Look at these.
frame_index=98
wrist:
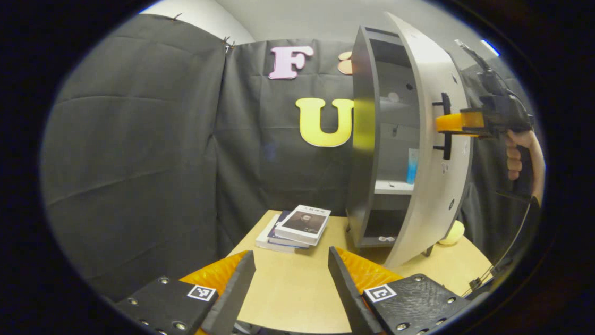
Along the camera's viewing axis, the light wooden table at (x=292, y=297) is 37.5 centimeters out.
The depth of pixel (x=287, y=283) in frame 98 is 44.1 centimeters.
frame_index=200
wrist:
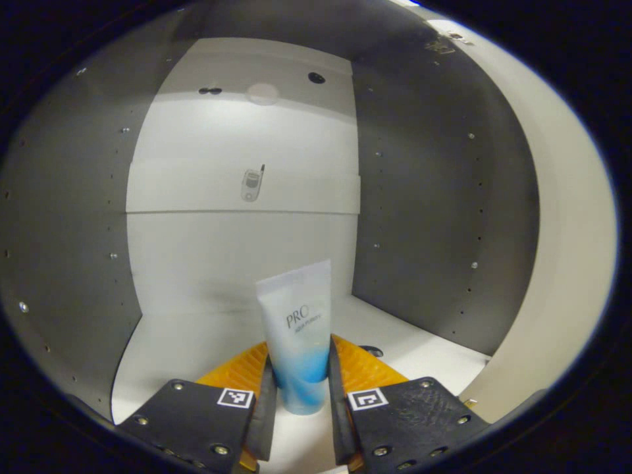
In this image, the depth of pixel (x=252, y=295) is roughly 29.5 centimeters.
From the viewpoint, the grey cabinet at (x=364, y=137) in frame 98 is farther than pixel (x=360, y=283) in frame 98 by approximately 46.4 centimeters.
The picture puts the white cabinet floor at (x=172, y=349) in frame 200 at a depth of 16.9 centimeters.
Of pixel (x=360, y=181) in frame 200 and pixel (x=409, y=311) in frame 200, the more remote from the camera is pixel (x=360, y=181) in frame 200.
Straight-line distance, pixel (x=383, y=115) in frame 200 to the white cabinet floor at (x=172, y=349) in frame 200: 50.0 centimeters.
